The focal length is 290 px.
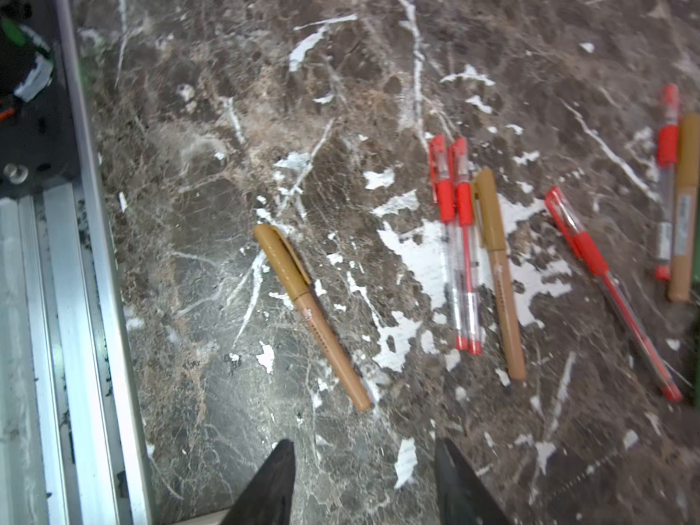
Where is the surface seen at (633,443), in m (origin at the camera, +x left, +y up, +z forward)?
(-0.183, -0.109, 0.181)

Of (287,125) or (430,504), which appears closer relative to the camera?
(430,504)

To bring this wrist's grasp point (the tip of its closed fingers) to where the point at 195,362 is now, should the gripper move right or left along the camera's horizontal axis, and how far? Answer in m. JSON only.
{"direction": "left", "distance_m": 0.115}

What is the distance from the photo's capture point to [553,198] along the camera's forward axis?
0.210 meters

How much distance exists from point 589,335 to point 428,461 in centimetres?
13.6

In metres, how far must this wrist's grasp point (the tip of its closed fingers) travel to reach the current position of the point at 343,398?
0.109

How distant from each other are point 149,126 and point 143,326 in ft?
0.493

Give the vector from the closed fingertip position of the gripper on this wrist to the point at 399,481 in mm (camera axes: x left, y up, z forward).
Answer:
(-22, -78, 91)

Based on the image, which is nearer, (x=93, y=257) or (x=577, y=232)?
(x=577, y=232)

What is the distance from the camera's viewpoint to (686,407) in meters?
0.184

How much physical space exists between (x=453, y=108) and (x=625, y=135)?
0.453ft

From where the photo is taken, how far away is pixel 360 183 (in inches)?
8.98

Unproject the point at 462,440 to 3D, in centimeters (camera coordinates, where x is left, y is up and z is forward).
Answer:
(-7.3, -10.7, 18.8)

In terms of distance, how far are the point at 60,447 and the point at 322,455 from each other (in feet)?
0.562

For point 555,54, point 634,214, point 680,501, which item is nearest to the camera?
point 680,501

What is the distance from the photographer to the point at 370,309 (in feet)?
0.683

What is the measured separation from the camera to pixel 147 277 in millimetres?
222

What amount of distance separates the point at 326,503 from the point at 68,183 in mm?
289

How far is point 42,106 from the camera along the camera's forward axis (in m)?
0.242

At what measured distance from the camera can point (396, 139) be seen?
0.234m

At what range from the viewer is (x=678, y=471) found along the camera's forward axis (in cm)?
17.7

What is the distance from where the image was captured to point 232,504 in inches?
7.40

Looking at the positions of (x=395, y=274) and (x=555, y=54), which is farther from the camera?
(x=555, y=54)

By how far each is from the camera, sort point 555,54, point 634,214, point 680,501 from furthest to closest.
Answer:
point 555,54
point 634,214
point 680,501

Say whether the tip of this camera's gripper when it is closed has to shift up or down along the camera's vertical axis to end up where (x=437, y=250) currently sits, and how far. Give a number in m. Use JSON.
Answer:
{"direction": "up", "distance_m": 0.059}

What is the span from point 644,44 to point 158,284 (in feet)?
1.429

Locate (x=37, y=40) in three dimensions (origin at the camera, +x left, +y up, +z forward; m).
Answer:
(0.254, 0.169, 0.252)
